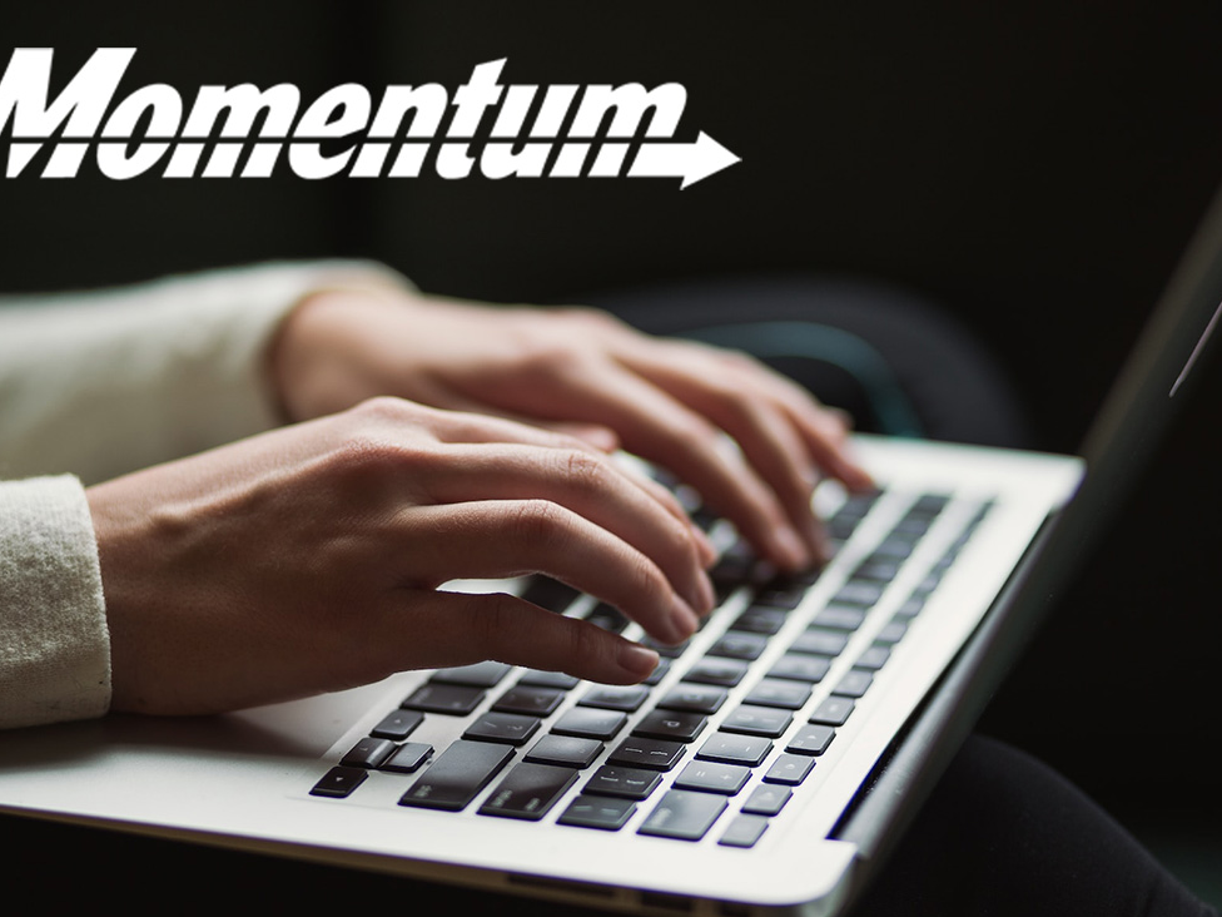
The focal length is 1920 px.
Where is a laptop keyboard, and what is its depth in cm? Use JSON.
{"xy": [682, 704], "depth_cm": 51.4}
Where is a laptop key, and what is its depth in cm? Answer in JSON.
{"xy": [457, 776], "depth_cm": 47.7}
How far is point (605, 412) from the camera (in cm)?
65.4
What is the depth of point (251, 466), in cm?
53.1
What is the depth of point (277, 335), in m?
0.748
